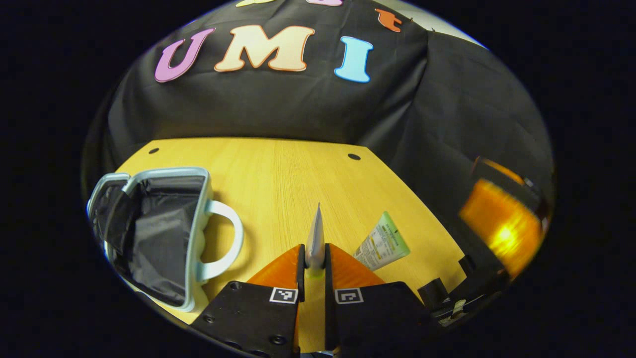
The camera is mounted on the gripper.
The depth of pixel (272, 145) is fifty-six centimetres.
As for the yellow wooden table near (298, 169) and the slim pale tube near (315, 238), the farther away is the yellow wooden table.
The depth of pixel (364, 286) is seven centimetres.
